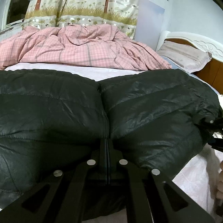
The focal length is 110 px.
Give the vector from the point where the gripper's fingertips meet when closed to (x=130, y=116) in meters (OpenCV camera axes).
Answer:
(0.036, -0.032, 0.001)

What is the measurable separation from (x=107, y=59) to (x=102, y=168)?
37.8cm

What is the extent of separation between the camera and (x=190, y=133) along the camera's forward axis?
0.12m

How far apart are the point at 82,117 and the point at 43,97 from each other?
50 mm

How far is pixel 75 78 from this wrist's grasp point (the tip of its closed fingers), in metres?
0.10

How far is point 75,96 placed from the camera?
0.12 m

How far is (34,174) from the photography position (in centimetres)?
5.9

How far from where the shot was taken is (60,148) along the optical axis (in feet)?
0.28

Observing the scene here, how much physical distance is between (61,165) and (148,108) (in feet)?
0.40

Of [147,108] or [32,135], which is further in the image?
[147,108]

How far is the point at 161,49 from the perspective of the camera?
3.010 feet

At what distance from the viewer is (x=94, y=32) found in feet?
1.61

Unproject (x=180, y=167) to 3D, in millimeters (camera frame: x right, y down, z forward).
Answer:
(101, 78, 110)

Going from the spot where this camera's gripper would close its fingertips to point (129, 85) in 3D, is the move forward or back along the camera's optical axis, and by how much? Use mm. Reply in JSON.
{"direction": "forward", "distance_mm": 37}

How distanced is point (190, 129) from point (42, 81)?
0.715ft

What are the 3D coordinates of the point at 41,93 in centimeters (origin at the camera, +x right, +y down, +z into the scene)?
(-7.8, -2.1, 9.8)

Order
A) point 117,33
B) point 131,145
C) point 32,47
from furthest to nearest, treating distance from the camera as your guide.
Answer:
point 117,33, point 32,47, point 131,145

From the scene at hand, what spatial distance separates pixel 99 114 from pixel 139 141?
58mm

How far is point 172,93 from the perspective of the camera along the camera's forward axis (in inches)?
6.01

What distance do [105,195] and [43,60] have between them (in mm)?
461

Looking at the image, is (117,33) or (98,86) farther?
(117,33)

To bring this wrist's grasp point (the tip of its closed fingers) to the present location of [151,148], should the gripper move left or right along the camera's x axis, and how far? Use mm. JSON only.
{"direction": "right", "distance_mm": 57}

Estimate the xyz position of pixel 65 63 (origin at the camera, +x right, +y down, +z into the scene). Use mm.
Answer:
(-177, -190, 353)

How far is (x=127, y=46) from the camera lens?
455 mm

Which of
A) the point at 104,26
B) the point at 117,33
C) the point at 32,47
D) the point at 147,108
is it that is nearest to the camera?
the point at 147,108

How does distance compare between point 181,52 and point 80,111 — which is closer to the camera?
point 80,111

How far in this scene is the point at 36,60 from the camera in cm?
32.0
